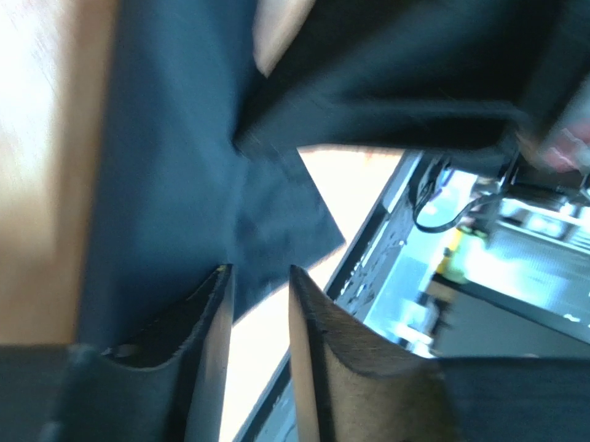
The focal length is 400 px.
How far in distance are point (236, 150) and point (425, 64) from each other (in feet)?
0.217

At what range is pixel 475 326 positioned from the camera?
3.934m

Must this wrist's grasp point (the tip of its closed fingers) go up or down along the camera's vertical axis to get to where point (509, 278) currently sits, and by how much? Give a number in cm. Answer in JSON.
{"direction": "down", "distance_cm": 54.8}

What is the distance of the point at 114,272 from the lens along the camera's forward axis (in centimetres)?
11.1

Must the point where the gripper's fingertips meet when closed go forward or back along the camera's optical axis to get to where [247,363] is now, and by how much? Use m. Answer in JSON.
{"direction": "forward", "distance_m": 0.072}

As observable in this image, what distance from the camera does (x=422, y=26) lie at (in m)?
0.084

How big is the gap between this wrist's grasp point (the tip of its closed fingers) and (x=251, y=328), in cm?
7.1

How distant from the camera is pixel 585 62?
81mm

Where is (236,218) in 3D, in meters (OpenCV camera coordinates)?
(-0.023, -0.001, 0.154)

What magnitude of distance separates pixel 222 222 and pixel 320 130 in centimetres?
5.1

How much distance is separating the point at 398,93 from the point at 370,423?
84mm

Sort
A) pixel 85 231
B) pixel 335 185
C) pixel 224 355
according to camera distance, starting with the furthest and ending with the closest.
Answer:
pixel 335 185 > pixel 224 355 > pixel 85 231

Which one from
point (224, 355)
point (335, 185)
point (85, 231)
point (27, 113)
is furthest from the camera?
point (335, 185)

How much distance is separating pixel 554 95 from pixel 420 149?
0.039 metres

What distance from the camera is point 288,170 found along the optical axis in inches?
6.86

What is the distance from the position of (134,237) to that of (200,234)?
0.096ft

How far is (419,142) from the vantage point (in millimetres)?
125

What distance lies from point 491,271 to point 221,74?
14.855ft

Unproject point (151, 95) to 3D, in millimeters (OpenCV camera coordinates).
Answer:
(-37, -33, 101)

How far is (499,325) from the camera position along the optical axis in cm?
389.3

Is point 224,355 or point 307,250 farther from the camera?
point 307,250

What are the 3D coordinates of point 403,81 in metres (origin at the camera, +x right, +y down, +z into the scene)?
(0.028, -0.036, 0.105)

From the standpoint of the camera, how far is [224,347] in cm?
11.7

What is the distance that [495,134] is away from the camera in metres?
0.117

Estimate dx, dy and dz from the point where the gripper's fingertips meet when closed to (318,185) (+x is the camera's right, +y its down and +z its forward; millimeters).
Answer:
(25, -39, 68)

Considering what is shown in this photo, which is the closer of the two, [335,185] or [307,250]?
[307,250]
